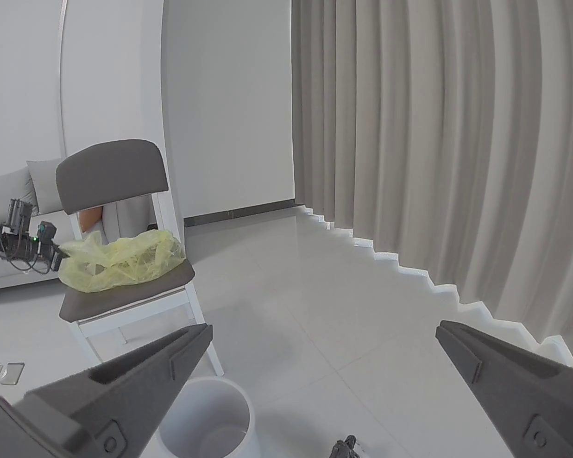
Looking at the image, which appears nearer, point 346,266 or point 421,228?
point 421,228

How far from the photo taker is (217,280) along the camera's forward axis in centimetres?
139.3

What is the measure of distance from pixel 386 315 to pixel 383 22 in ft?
4.963

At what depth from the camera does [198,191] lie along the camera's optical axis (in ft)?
6.990

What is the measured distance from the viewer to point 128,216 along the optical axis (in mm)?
1277

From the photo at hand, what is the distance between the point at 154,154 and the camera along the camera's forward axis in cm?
82.1

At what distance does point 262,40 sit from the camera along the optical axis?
1.852 m

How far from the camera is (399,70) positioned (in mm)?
1026

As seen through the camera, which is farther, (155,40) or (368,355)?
(155,40)

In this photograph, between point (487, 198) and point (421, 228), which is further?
point (421, 228)

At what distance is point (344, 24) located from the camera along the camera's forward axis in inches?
49.56

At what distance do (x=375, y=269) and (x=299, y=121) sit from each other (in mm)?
1544

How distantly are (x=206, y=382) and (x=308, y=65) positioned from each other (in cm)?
220.4

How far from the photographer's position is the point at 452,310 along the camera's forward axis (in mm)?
945

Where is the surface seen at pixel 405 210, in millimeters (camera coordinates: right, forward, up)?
(641, 1200, 93)

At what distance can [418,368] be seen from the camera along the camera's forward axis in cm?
72.4

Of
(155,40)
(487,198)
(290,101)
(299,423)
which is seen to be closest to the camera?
(299,423)

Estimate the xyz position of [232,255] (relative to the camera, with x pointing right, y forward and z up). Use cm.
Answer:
(-37.2, 166.1, -18.6)

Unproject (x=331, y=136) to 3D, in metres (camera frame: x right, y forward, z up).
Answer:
(0.333, 1.709, 0.696)

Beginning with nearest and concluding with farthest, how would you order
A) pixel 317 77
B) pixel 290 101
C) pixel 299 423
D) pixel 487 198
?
1. pixel 299 423
2. pixel 487 198
3. pixel 317 77
4. pixel 290 101

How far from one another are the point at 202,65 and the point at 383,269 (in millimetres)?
2151

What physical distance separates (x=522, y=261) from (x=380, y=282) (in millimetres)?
719

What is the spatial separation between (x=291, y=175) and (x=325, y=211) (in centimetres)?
64.4
